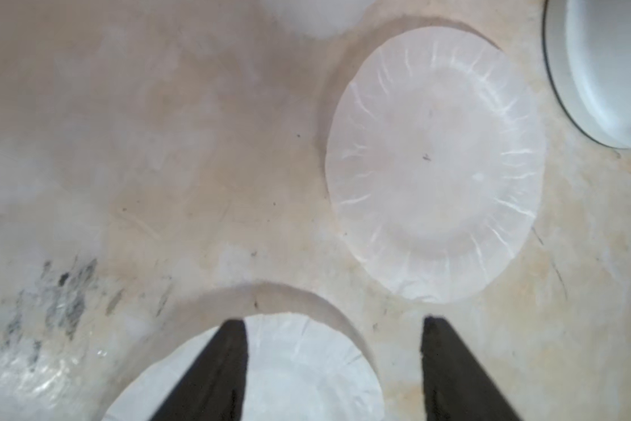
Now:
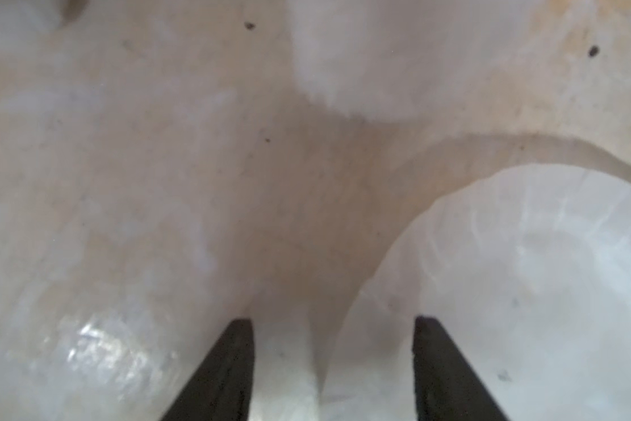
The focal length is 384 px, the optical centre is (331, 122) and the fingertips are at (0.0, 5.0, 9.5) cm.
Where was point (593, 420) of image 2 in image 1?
[476, 187]
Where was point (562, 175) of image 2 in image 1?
[452, 34]
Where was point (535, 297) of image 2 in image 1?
[441, 111]
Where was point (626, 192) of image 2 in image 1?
[486, 46]
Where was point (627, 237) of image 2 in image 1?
[488, 73]
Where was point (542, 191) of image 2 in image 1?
[442, 43]
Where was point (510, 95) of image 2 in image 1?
out of view
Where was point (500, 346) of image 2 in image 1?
[423, 139]
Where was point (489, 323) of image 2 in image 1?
[417, 124]
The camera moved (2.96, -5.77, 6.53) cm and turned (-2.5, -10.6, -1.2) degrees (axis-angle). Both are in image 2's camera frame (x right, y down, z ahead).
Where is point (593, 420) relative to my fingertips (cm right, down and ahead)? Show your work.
In image 1: (476, 187)
Lens distortion: small
Without the rotation = (476, 187) rotated by (2.5, 10.6, 1.2) degrees = (562, 179)
Parallax in y = 179 - 420 = -241 px
Pixels from centre = 179 - 122 = 57 px
Depth = (focal length × move down - pixels from centre × move ahead) / parallax = (384 × (-5.77) - 57 × 6.53) / (-241) = (-2215.68 - 372.21) / (-241) = -2587.89 / (-241) = 10.7 cm
Right of the camera ≈ 7.3 cm
Down from the camera ≈ 7.8 cm
From the fingertips = (right, down, depth) - fingertips = (7.3, 7.8, 10.7) - (0.0, 5.0, 9.5) = (7.3, 2.8, 1.2) cm
Between the fingers? no
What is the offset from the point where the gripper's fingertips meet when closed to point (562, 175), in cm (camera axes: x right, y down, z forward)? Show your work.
In image 1: (452, 34)
Lens distortion: small, but non-square pixels can throw off triangulation
Depth by eye ≈ 10.0 cm
Right of the camera = (x - centre x) × depth / focal length = (562 - 331) × 10.0 / 384 = 6.0 cm
Down from the camera = (y - centre y) × depth / focal length = (175 - 122) × 10.0 / 384 = 1.4 cm
From the fingertips = (right, down, depth) - fingertips = (6.0, 1.4, 10.0) - (0.0, 5.0, 9.5) = (6.0, -3.6, 0.5) cm
Between the fingers? no
